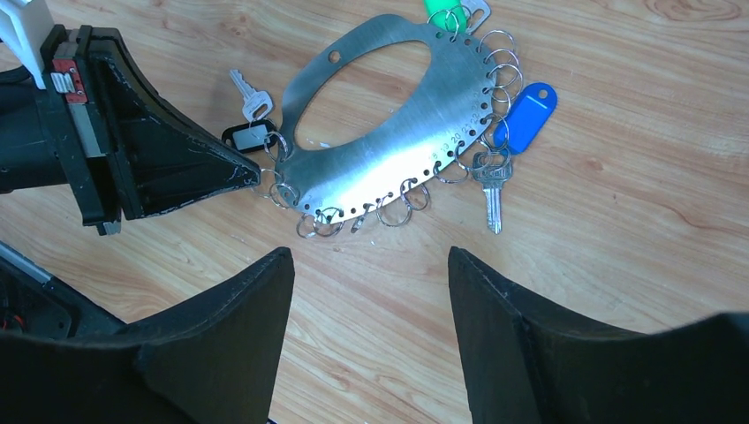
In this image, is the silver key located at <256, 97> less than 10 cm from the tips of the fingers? no
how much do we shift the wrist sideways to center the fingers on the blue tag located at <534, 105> Best guess: 10.5 cm to the right.
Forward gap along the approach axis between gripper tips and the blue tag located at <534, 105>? 11.4 cm from the fingertips.
